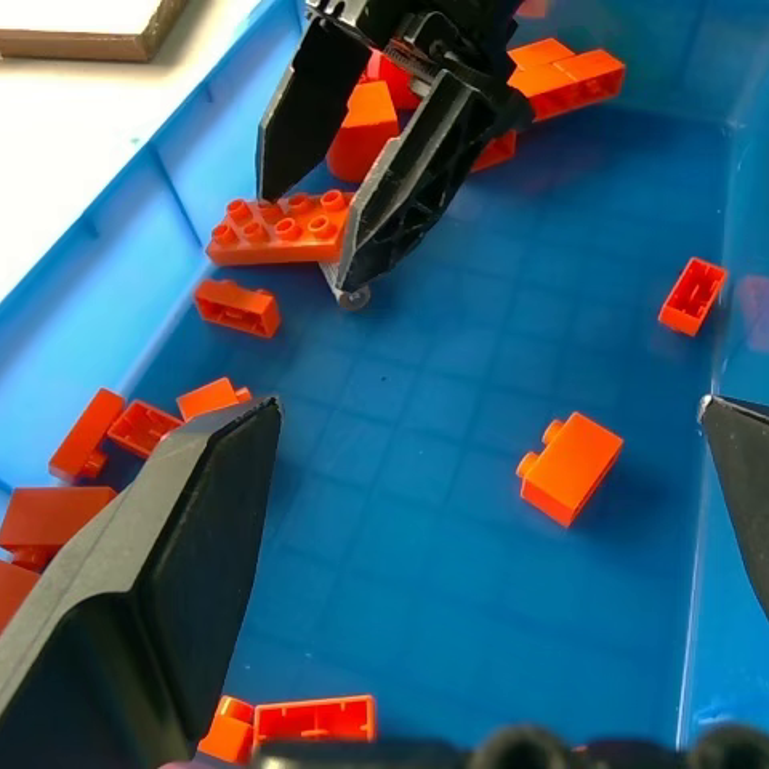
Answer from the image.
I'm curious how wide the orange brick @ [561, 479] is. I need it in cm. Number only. 1.8
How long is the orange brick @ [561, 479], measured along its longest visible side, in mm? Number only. 31
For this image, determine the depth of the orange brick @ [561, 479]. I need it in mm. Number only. 190
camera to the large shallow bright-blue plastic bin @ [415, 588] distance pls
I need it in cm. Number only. 19.3
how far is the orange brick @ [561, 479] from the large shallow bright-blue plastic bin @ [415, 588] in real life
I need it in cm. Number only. 5.5
